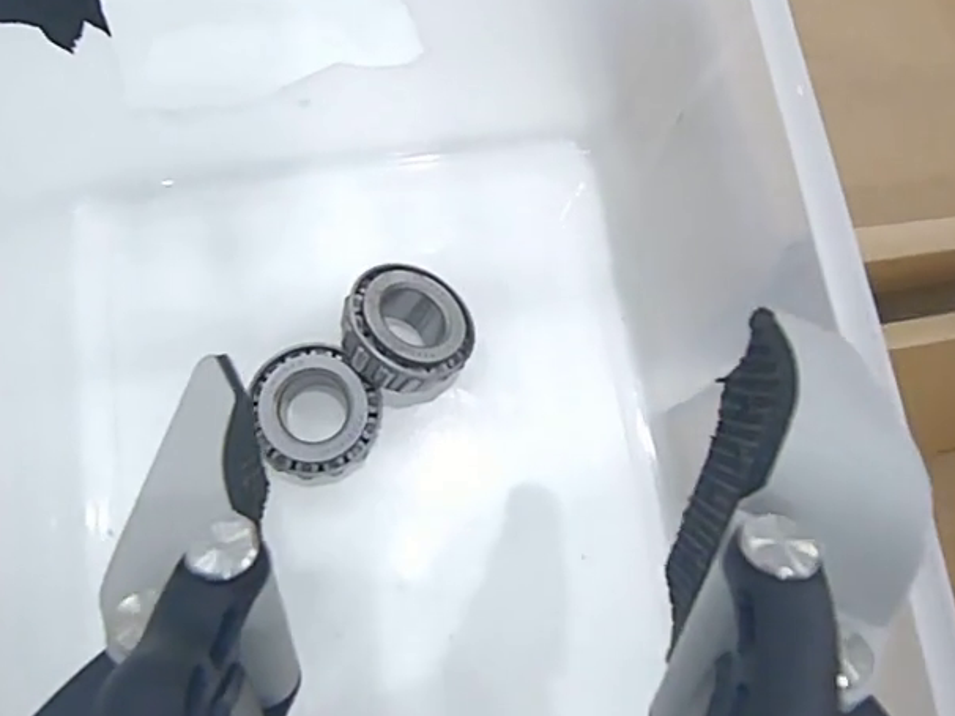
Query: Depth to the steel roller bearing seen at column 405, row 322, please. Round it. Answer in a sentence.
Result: The steel roller bearing seen at column 405, row 322 sits 22 cm from the camera.
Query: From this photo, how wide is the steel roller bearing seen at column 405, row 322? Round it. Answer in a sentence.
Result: To fit around the steel roller bearing seen at column 405, row 322, the fingers should spread 4 cm.
